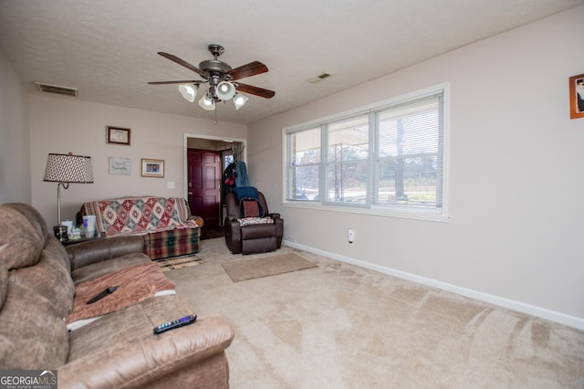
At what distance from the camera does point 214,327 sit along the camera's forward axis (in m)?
1.04

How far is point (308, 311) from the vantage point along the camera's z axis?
7.80 feet

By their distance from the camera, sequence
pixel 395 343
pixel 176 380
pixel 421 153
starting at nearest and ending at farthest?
pixel 176 380, pixel 395 343, pixel 421 153

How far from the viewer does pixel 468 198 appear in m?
2.68

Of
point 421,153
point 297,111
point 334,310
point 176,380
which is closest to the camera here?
point 176,380

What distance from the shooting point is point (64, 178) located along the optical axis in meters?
2.85

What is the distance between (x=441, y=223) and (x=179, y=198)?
13.9ft

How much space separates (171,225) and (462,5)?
4623mm

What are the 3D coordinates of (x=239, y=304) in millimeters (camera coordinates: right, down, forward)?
(-504, 1056, 2533)

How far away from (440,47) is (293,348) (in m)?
3.09

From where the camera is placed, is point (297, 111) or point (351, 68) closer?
point (351, 68)

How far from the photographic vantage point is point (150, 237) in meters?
3.94

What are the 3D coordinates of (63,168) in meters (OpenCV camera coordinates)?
(-2.45, -0.28, 2.83)

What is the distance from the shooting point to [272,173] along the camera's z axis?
5.38 metres

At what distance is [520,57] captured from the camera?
7.71ft

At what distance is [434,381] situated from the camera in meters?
1.54

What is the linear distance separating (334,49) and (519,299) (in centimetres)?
295

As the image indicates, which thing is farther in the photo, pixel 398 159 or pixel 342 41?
pixel 398 159

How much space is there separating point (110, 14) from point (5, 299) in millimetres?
2252

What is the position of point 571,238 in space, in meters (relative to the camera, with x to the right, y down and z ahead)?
(2.26, 0.36, 2.13)

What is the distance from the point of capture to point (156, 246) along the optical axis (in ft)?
13.1

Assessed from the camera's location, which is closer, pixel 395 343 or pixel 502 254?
pixel 395 343

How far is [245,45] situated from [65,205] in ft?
12.8
